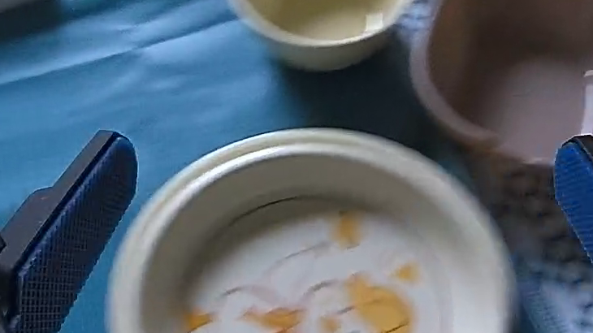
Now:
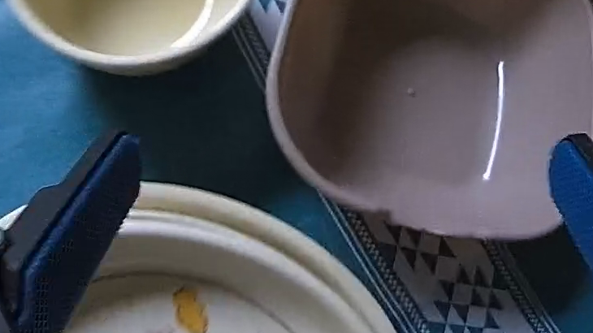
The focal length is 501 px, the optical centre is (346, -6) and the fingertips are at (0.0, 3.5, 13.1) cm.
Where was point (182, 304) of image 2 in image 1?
[343, 221]
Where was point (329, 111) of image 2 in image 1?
[462, 100]
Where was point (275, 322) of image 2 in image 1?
[413, 239]
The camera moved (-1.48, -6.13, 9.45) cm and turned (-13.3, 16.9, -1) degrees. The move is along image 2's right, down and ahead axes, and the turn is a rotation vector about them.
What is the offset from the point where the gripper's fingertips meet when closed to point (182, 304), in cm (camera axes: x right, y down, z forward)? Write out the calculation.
In image 1: (343, 221)
Lens distortion: too large to triangulate
Depth by eye ≈ 16.4 cm
Right of the camera ≈ -6.6 cm
Down from the camera ≈ 12.4 cm
From the fingertips = (right, down, depth) - fingertips = (-6.6, 12.4, 16.4) - (0.0, 3.5, 13.1) = (-6.6, 8.9, 3.3) cm
Would closing now pinch that exact spot? no
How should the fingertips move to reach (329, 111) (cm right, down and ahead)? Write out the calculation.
In image 1: (462, 100)
Lens distortion: small
With the camera's turn undone = (462, 100) rotated by (13.3, -16.9, 1) degrees = (310, -19)
Disparity in y = -19 - 111 = -130 px
Pixels from centre = -19 - (-6) = -13 px
Depth = (focal length × move down - pixels from centre × move ahead) / disparity = (501 × (-6.13) - (-13) × 9.45) / (-130) = (-3071.13 - (-122.85)) / (-130) = -2948.28 / (-130) = 22.7 cm
Right of the camera = (x - centre x) × depth / focal length = (329 - 346) × 22.7 / 501 = -0.8 cm
Down from the camera = (y - centre y) × depth / focal length = (111 - (-6)) × 22.7 / 501 = 5.3 cm
From the fingertips = (right, down, depth) - fingertips = (-0.8, 5.3, 22.7) - (0.0, 3.5, 13.1) = (-0.8, 1.8, 9.6) cm
Would closing now pinch that exact spot? no
